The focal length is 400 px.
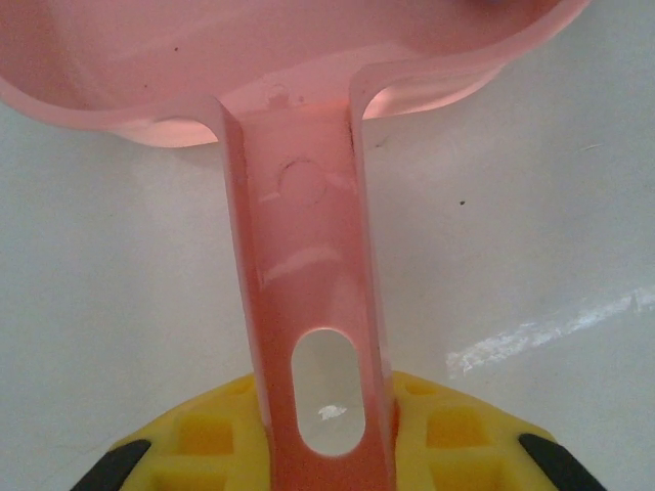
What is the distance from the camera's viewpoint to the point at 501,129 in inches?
4.28

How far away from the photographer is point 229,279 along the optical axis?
11.7 cm

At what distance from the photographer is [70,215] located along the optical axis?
118 millimetres

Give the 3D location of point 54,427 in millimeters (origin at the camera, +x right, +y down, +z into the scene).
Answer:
(-85, 57, 124)

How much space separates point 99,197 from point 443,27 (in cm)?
10.8

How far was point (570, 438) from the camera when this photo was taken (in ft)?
0.376

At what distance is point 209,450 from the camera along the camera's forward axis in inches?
2.83

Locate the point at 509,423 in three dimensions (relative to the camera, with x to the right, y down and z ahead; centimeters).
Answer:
(2.9, 2.9, 6.4)

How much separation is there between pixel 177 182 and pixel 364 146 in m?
0.054

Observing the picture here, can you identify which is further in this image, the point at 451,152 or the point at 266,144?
the point at 451,152

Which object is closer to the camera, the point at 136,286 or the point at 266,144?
the point at 266,144

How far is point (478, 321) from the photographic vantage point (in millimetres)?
113

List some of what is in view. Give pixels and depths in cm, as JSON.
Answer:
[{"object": "pink plastic dustpan", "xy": [256, 60], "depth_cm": 10.8}]

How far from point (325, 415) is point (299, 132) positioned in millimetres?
82

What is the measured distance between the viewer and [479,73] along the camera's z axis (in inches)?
2.92

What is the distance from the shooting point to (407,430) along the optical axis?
0.065m

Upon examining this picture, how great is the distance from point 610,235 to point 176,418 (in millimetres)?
116
